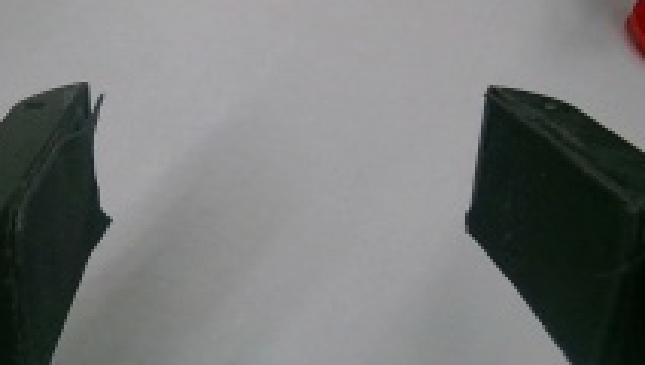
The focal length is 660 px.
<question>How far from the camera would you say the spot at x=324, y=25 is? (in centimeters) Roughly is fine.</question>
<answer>19 cm.</answer>
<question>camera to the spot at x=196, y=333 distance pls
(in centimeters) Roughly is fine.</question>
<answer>14 cm.</answer>
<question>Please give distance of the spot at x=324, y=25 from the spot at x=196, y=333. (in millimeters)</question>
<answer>96 mm.</answer>
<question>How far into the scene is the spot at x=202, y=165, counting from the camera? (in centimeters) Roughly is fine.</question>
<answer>15 cm.</answer>
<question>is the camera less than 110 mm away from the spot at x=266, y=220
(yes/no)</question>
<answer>No.</answer>
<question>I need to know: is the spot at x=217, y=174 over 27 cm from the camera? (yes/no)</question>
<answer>No.</answer>
